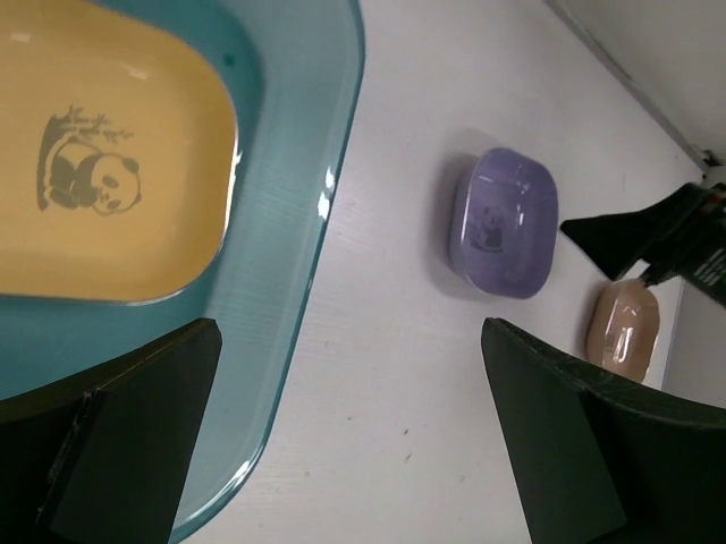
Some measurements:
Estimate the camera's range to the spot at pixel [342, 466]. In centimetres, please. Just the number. 38.8
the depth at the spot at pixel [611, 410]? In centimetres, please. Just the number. 7.3
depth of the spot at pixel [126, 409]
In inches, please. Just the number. 3.7
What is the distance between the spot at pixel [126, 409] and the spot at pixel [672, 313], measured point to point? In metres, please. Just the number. 0.882
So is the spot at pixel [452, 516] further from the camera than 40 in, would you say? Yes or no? no
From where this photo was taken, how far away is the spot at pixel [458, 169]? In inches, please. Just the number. 17.2
